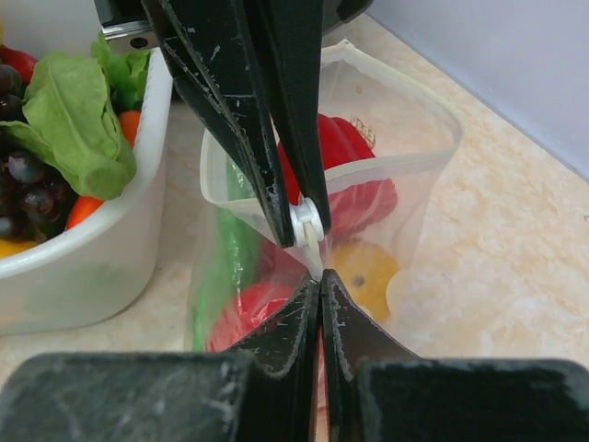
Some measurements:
In terms of distance to the camera, which is greater: the spot at pixel (239, 73) or the spot at pixel (338, 343)?
the spot at pixel (239, 73)
In terms of distance to the camera, which is greater: the spot at pixel (196, 31) or the spot at pixel (406, 296)?
the spot at pixel (406, 296)
In terms of distance to the camera, which is greater: the spot at pixel (253, 148) or the spot at pixel (53, 103)?
the spot at pixel (53, 103)
Say whether the spot at pixel (181, 186) is located less than 7.5 in from the camera that shot this.
no
